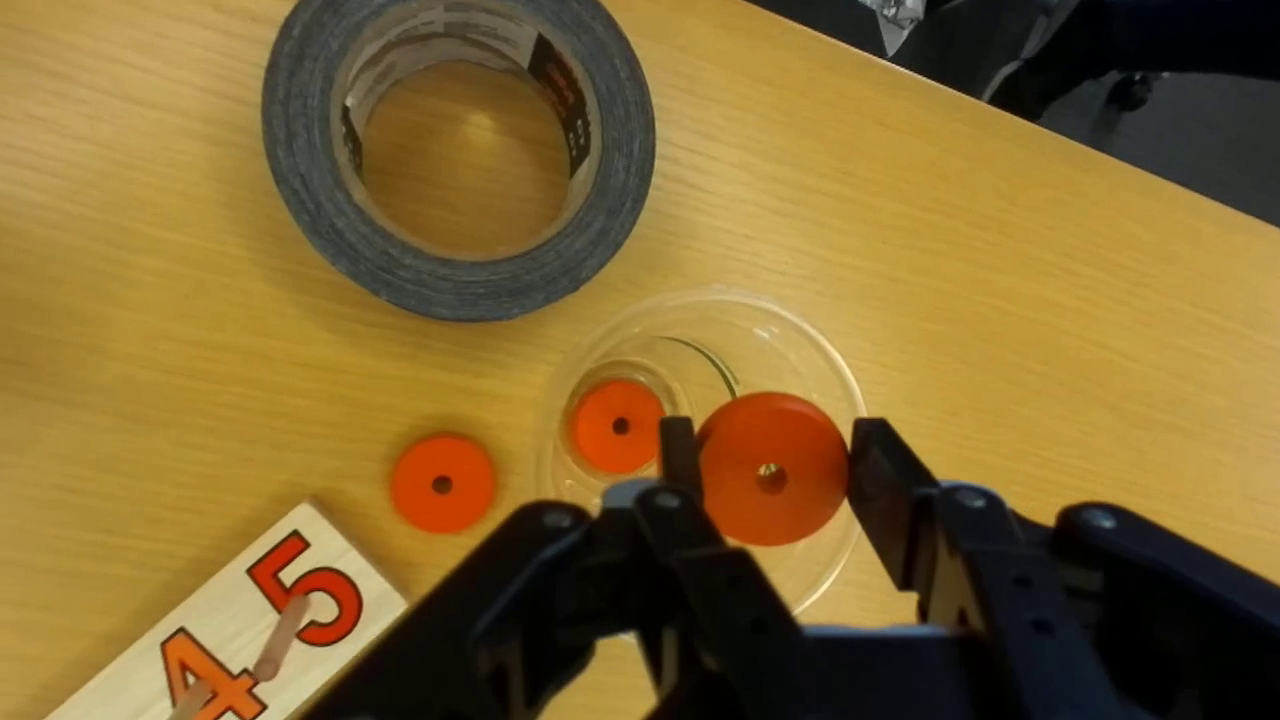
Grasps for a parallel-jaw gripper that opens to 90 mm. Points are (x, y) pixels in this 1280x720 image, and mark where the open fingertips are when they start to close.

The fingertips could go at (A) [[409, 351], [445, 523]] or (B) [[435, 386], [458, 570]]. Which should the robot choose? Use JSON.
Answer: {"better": "B", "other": "blocked"}

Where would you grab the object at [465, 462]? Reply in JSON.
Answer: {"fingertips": [[361, 472], [522, 486]]}

